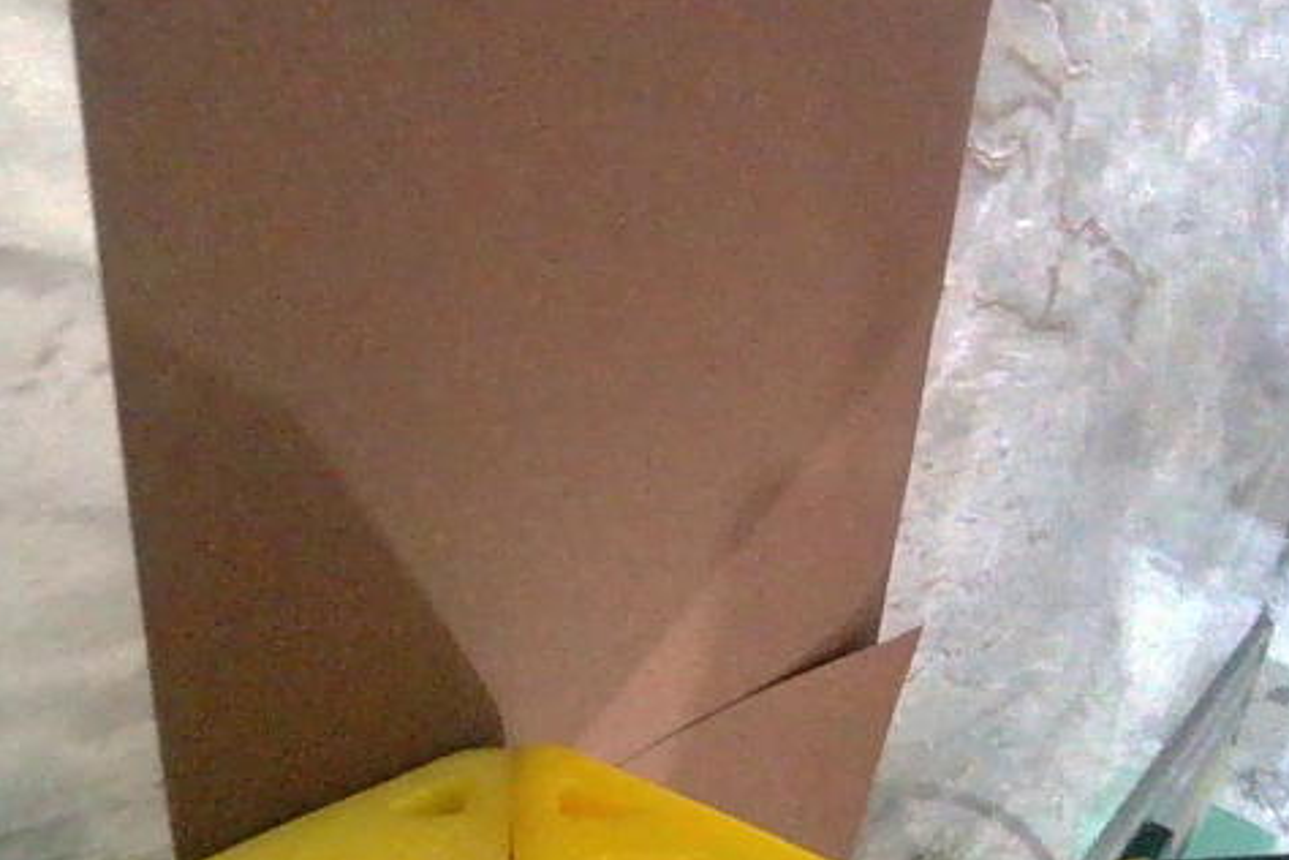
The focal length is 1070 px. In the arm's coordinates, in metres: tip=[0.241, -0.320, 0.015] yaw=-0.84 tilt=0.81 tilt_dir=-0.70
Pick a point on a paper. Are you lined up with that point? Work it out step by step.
Paper: pixel (528, 246)
Where the gripper would land if it went straight down: (489, 801)
Error right in the image ≈ 0.004 m
Error up in the image ≈ 0.049 m
Image right, in the arm's axes = (cos(yaw), sin(yaw)) = (cos(-0.84), sin(-0.84)) = (0.667, -0.745)
Image up, in the arm's axes = (-sin(yaw), cos(yaw)) = (0.745, 0.667)
Move = error right × image right + error up × image up = 0.004 × (0.667, -0.745) + 0.049 × (0.745, 0.667) = (0.039, 0.030) m
Target = tip + move = (0.241, -0.320) + (0.039, 0.030) = (0.280, -0.290) m
Length of the move = √(0.039² + 0.030²) = 0.049 m
Lined up (within 0.02 m)? 0.049 ≥ 0.02, so no
